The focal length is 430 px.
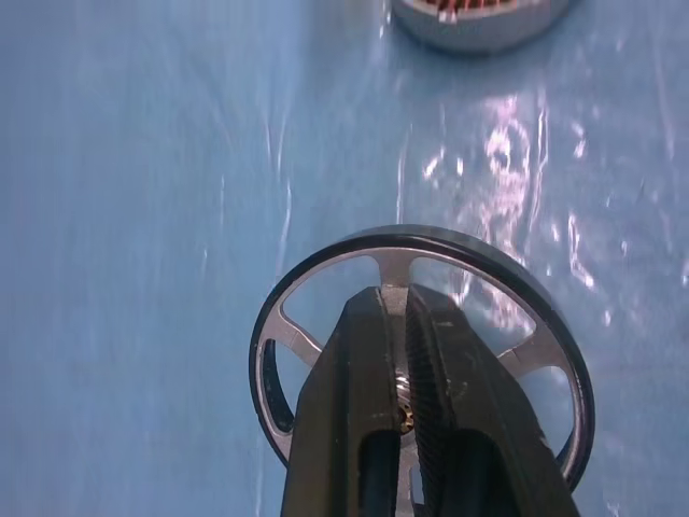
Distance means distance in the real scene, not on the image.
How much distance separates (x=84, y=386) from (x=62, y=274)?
2.83 inches

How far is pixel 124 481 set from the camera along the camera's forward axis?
0.752ft

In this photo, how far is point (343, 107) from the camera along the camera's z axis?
0.714ft

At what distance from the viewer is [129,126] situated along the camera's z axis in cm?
26.2

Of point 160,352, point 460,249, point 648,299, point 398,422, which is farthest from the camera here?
point 160,352

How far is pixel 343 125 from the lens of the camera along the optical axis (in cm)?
21.6

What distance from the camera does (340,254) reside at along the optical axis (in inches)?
3.96

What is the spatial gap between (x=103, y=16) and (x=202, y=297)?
0.699ft

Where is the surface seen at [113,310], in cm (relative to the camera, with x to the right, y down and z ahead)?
(-13.7, 2.9, 24.7)

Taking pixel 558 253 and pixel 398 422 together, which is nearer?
pixel 398 422

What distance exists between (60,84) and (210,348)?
21.9cm

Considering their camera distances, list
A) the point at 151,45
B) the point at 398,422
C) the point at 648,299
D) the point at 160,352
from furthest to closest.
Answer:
1. the point at 151,45
2. the point at 160,352
3. the point at 648,299
4. the point at 398,422

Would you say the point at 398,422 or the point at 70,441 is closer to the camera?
the point at 398,422

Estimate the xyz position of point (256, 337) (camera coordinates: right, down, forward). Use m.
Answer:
(-0.024, 0.021, 0.114)

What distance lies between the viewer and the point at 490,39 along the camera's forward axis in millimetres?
184

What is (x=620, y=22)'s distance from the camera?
0.182 metres

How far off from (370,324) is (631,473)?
0.145 m

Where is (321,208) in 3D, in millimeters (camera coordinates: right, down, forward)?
(-13, -26, 214)

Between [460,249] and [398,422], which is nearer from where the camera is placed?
[398,422]

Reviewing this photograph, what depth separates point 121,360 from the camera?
0.789 feet

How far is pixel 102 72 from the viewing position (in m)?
0.277

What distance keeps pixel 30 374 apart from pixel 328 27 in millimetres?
274

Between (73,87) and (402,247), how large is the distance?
0.971 ft
